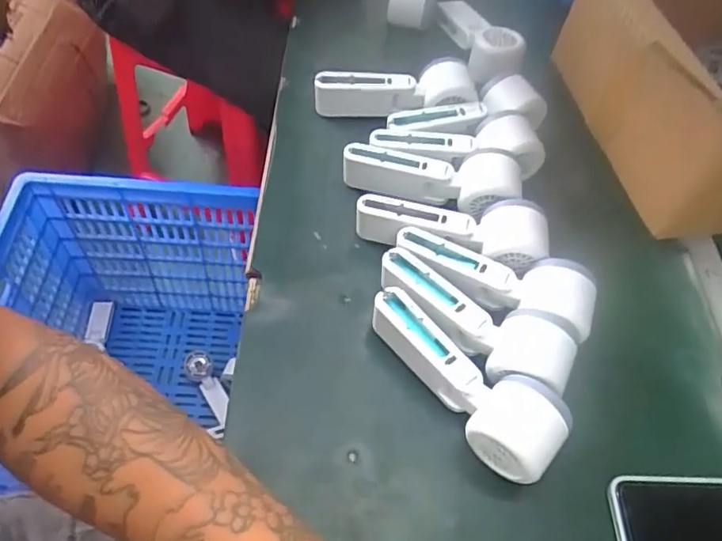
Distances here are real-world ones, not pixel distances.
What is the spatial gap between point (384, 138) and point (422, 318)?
19.9 centimetres

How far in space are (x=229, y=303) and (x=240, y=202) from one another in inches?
14.09

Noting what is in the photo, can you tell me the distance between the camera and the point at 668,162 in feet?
1.607

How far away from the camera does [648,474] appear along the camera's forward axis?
1.324ft

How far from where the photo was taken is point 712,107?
39.1 cm

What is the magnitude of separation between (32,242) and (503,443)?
35.51 inches

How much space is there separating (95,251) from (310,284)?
2.510ft

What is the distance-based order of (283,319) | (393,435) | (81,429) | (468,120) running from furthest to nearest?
(468,120), (283,319), (393,435), (81,429)

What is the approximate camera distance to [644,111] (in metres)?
0.499

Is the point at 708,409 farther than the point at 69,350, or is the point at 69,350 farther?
the point at 708,409

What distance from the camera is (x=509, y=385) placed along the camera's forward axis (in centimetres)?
39.6

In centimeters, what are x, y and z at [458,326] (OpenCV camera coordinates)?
(7.4, 4.2, 42.2)

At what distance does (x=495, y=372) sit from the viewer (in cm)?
40.9

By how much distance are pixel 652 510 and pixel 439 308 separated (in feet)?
0.671

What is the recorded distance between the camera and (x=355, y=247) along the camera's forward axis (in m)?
0.503

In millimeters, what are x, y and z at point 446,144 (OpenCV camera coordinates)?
(83, -122, 534)

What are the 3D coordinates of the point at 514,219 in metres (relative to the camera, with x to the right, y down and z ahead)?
(0.132, -0.044, 0.475)

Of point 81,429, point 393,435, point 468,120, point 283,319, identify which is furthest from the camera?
point 468,120

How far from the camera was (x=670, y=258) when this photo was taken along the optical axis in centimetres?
52.2

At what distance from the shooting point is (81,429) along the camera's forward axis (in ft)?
0.979

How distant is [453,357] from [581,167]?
0.308 metres

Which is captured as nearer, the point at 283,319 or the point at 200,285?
the point at 283,319
